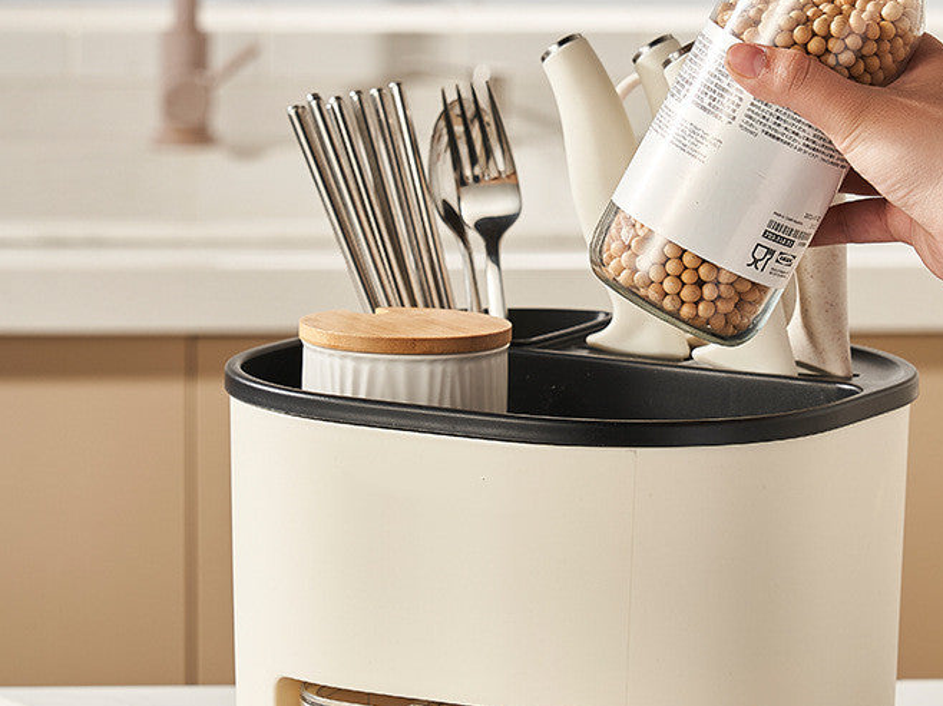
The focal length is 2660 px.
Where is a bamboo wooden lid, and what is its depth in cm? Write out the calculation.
Position in the image: (406, 331)
Edge pixels: (298, 330), (509, 332)
Apparent size = √((509 - 298)² + (332 - 330)²) = 211 px
Real size ≈ 7.3 cm
Depth = focal length · real size / apparent size = 2660 · 7.3 / 211 = 92.0 cm
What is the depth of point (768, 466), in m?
0.876
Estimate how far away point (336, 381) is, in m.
0.920
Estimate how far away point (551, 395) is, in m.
1.040
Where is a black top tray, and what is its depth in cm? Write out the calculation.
Position in the image: (599, 395)
Edge pixels: (227, 384), (915, 395)
Apparent size = √((915 - 227)² + (395 - 384)²) = 688 px
Real size ≈ 25.5 cm
Depth = focal length · real size / apparent size = 2660 · 25.5 / 688 = 98.6 cm
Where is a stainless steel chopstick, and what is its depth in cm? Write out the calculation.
Position in the image: (422, 198)
Edge pixels: (393, 83), (447, 307)
Apparent size = √((447 - 393)² + (307 - 83)²) = 230 px
Real size ≈ 8.8 cm
Depth = focal length · real size / apparent size = 2660 · 8.8 / 230 = 101.8 cm
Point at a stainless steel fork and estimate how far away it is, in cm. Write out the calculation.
Position in the image: (486, 186)
Edge pixels: (472, 86), (500, 315)
Apparent size = √((500 - 472)² + (315 - 86)²) = 231 px
Real size ≈ 9.5 cm
Depth = focal length · real size / apparent size = 2660 · 9.5 / 231 = 109.4 cm
